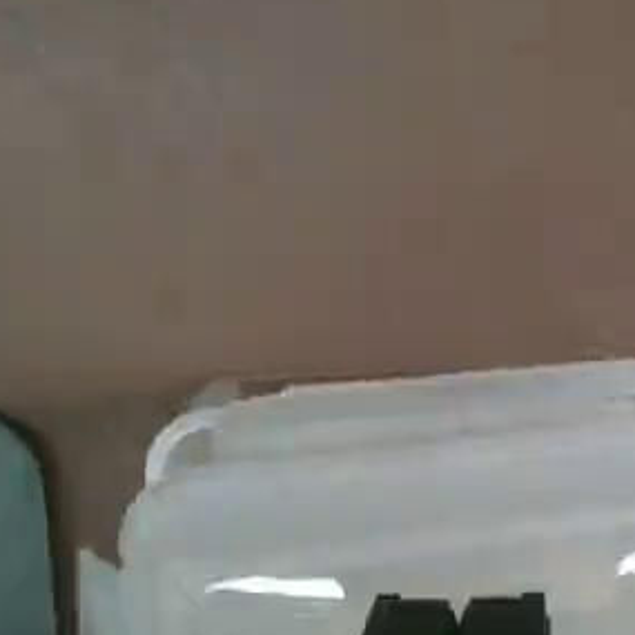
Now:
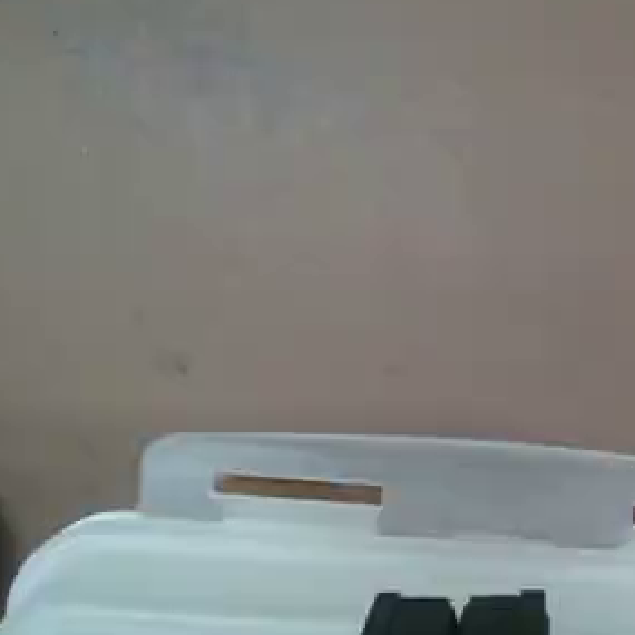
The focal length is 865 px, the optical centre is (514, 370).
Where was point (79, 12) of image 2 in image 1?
[37, 4]
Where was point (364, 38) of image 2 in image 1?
[292, 3]
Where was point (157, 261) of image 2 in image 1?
[147, 216]
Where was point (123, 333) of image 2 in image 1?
[129, 280]
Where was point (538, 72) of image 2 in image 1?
[440, 16]
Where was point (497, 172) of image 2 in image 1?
[419, 105]
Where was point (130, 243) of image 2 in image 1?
[121, 203]
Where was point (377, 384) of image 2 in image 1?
[348, 292]
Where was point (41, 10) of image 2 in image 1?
[2, 5]
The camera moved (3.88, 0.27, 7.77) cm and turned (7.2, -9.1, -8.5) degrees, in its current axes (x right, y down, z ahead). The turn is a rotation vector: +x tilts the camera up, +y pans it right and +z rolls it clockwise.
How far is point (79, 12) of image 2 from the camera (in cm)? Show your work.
In image 1: (37, 4)
Lens distortion: too large to triangulate
Estimated depth ~ 28.7 cm
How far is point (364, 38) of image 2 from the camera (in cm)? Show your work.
In image 1: (292, 3)
Lens distortion: small
Without the rotation = (292, 3) rotated by (-7.2, 9.1, 8.5) degrees = (485, 115)
Disparity in x = 485 - 364 = 121 px
Pixels from centre = 485 - 514 = -29 px
Depth = (focal length * move right - pixels from centre * move ahead) / disparity = (865 * 3.88 - (-29) * 7.77) / 121 = (3356.2 - (-225.33)) / 121 = 3581.53 / 121 = 29.6 cm
